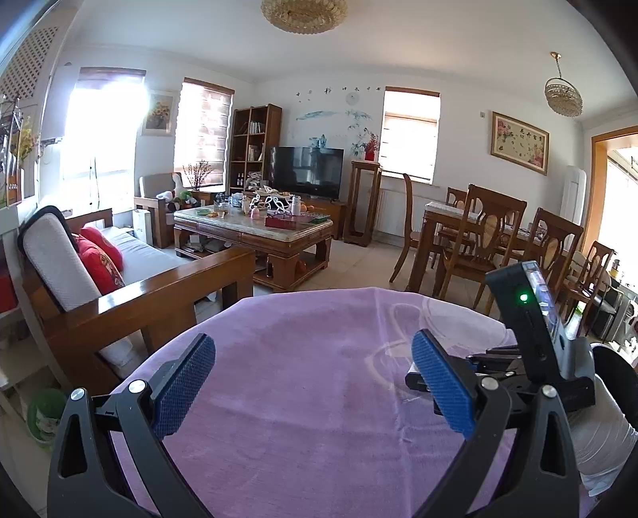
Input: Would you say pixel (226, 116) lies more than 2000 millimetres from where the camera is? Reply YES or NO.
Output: YES
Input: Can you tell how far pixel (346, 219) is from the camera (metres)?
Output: About 3.29 metres from the camera.
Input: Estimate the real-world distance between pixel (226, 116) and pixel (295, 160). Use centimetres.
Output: About 162 centimetres apart.
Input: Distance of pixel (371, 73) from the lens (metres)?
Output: Its depth is about 2.86 metres.
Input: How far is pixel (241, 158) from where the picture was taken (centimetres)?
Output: Roughly 394 centimetres from the viewpoint.
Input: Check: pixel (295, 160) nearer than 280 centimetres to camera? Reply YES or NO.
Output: NO
